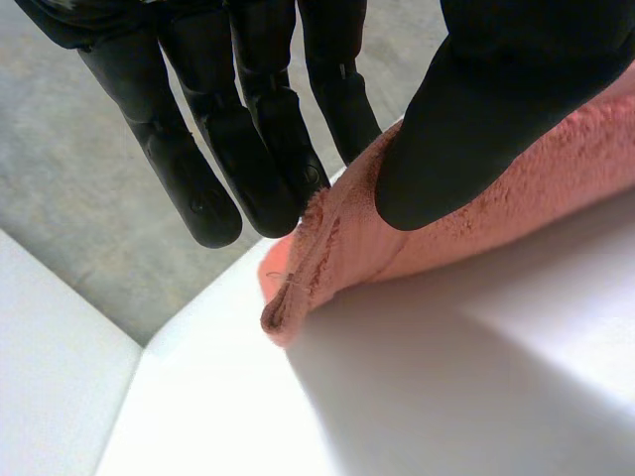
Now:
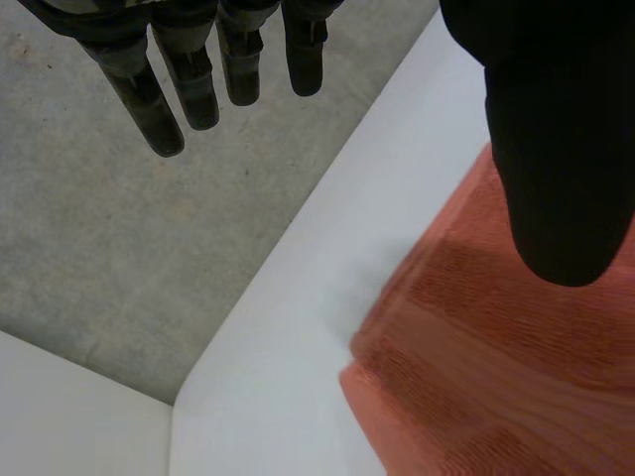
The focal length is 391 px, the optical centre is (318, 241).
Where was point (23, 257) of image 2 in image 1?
[45, 173]
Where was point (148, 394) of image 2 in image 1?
[124, 331]
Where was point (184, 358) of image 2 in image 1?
[166, 306]
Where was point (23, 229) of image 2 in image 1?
[51, 148]
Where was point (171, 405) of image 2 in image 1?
[142, 346]
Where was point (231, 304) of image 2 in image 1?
[222, 268]
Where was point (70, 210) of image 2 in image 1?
[98, 142]
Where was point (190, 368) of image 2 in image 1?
[170, 317]
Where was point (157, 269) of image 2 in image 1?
[163, 216]
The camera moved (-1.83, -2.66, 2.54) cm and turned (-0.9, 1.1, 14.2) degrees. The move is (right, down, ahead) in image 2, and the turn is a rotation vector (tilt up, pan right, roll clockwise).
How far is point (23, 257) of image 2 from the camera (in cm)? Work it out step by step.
Match in image 1: (45, 173)
Lens distortion: small
With the camera's turn undone = (45, 173) rotated by (0.9, -1.1, -14.2) degrees = (24, 237)
Disparity in y = 237 - 257 = -20 px
Pixels from centre = 237 - 241 = -4 px
Depth = (focal length * move down - pixels from centre * move ahead) / disparity = (391 * (-2.66) - (-4) * 2.54) / (-20) = (-1040.06 - (-10.16)) / (-20) = -1029.9 / (-20) = 51.5 cm
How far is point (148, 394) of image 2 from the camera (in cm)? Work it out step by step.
Match in image 1: (124, 331)
Lens distortion: small
With the camera's turn undone = (124, 331) rotated by (0.9, -1.1, -14.2) degrees = (143, 371)
Disparity in y = 371 - 394 = -23 px
Pixels from centre = 371 - 241 = 130 px
Depth = (focal length * move down - pixels from centre * move ahead) / disparity = (391 * (-2.66) - 130 * 2.54) / (-23) = (-1040.06 - 330.2) / (-23) = -1370.26 / (-23) = 59.6 cm
